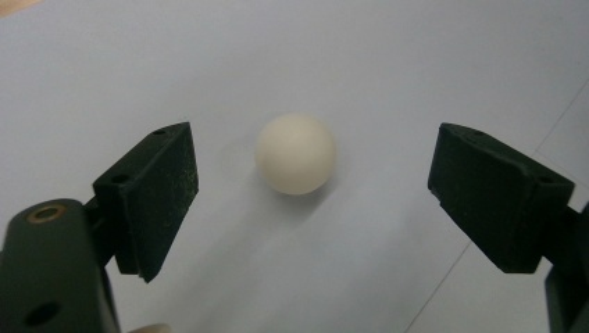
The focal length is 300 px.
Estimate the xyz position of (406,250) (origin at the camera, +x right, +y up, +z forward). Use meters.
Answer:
(0.057, -0.043, 0.154)

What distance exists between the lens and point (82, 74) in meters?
0.18

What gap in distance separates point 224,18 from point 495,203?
0.20 metres

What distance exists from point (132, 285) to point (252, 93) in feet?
0.40

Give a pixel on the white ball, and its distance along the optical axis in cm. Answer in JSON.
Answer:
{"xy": [296, 154], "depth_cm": 13.3}

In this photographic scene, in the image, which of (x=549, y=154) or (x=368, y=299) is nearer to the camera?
(x=368, y=299)

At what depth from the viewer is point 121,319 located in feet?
0.42

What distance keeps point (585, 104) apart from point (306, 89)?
0.20 meters

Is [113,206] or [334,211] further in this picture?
[334,211]

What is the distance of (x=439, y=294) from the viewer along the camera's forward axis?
146mm

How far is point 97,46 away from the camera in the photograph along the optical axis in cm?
19.2

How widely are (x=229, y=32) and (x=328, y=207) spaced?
0.14 metres

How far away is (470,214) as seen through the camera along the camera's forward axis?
0.284ft

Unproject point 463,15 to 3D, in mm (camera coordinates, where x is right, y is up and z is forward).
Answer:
(135, 120, 238)

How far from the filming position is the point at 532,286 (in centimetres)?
15.2

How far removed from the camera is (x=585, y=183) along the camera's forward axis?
18.1cm

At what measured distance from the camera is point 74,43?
0.19 meters
